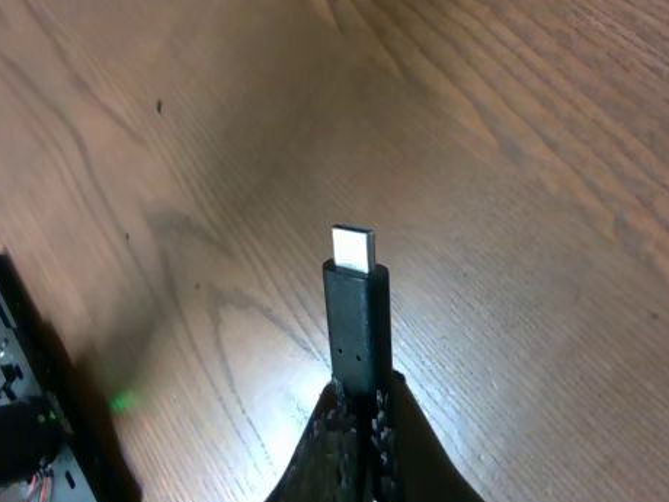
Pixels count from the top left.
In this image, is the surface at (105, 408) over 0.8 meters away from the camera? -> no
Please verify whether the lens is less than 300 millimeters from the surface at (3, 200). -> no
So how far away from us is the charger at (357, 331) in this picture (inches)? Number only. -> 3.4
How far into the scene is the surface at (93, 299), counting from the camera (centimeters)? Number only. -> 43.5
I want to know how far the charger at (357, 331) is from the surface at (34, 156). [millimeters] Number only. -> 540
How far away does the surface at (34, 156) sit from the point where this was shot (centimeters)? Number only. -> 50.5
